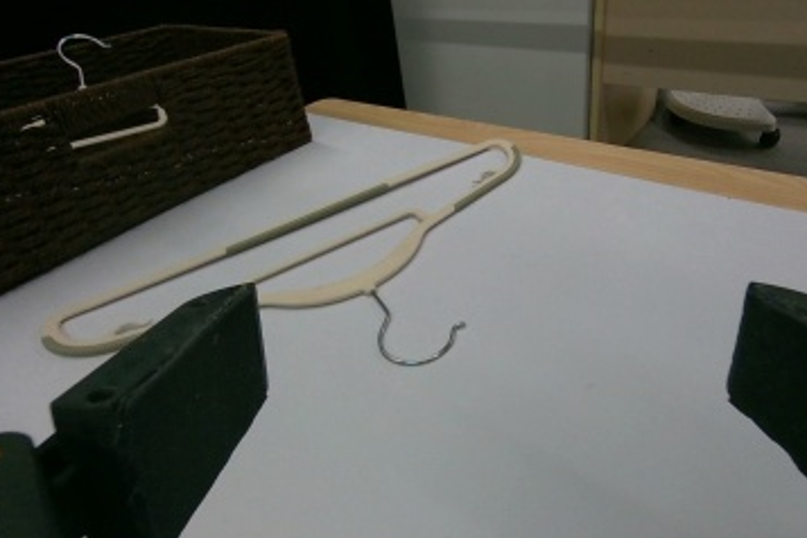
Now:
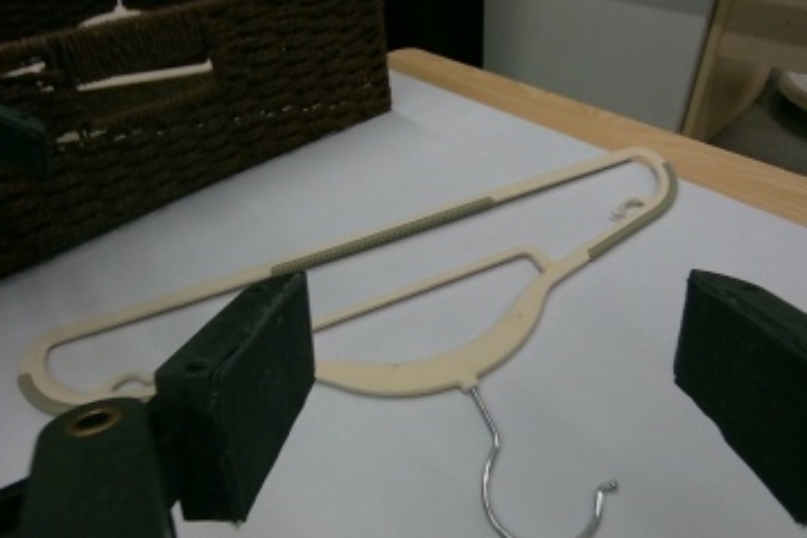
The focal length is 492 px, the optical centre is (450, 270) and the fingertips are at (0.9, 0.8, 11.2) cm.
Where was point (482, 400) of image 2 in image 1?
[380, 296]
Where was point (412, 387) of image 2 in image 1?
[330, 297]
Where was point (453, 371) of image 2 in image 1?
[358, 285]
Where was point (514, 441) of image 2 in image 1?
[401, 315]
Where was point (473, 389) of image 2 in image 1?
[373, 292]
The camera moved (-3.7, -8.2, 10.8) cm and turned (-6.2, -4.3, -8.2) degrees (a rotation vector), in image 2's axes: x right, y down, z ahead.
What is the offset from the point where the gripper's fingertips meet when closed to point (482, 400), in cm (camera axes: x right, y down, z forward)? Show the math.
In image 1: (380, 296)
Lens distortion: small
With the camera's turn undone = (380, 296) rotated by (6.2, 4.3, 8.2) degrees = (418, 235)
Disparity in y = 235 - 400 = -165 px
Pixels from centre = 235 - 270 = -35 px
Depth = (focal length × move down - pixels from centre × move ahead) / disparity = (492 × (-8.2) - (-35) × 10.8) / (-165) = (-4034.4 - (-378)) / (-165) = -3656.4 / (-165) = 22.2 cm
Right of the camera = (x - centre x) × depth / focal length = (482 - 450) × 22.2 / 492 = 1.4 cm
Down from the camera = (y - centre y) × depth / focal length = (400 - 270) × 22.2 / 492 = 5.9 cm
From the fingertips = (right, down, depth) - fingertips = (1.4, 5.9, 22.2) - (0.9, 0.8, 11.2) = (0.5, 5.1, 11.0) cm
Between the fingers? no
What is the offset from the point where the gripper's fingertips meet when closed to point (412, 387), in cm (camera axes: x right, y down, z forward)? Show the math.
In image 1: (330, 297)
Lens distortion: small
With the camera's turn undone = (330, 297) rotated by (6.2, 4.3, 8.2) degrees = (369, 229)
Disparity in y = 229 - 387 = -158 px
Pixels from centre = 229 - 270 = -41 px
Depth = (focal length × move down - pixels from centre × move ahead) / disparity = (492 × (-8.2) - (-41) × 10.8) / (-158) = (-4034.4 - (-442.8)) / (-158) = -3591.6 / (-158) = 22.7 cm
Right of the camera = (x - centre x) × depth / focal length = (412 - 450) × 22.7 / 492 = -1.8 cm
Down from the camera = (y - centre y) × depth / focal length = (387 - 270) × 22.7 / 492 = 5.4 cm
From the fingertips = (right, down, depth) - fingertips = (-1.8, 5.4, 22.7) - (0.9, 0.8, 11.2) = (-2.7, 4.6, 11.5) cm
Between the fingers? no
